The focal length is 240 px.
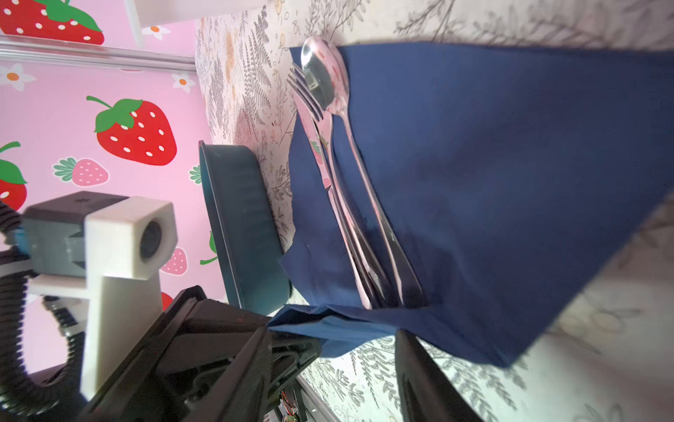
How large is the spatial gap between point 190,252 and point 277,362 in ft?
2.111

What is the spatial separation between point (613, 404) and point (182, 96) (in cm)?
92.1

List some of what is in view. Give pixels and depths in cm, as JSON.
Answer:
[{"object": "utensils", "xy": [359, 239], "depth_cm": 15.4}]

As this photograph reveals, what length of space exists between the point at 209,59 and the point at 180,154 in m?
0.303

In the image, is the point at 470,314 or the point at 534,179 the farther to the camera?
the point at 470,314

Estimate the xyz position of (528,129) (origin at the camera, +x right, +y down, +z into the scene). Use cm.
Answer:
(6.2, -2.2, 7.5)

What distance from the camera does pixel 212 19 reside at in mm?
414

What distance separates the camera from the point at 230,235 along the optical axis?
27.1 cm

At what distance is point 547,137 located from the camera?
7.1 centimetres

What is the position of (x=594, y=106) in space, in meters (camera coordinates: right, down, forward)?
(0.069, -0.025, 0.063)

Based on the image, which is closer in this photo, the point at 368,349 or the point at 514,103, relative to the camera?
the point at 514,103

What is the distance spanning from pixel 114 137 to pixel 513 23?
2.769 feet

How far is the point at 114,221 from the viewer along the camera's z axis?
10.0 centimetres

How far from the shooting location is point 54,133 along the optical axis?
0.565m

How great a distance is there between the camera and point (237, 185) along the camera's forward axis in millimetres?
297

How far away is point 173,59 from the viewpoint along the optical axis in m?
0.692

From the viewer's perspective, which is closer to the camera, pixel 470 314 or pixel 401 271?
pixel 470 314

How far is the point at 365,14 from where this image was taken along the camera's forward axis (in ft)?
0.405
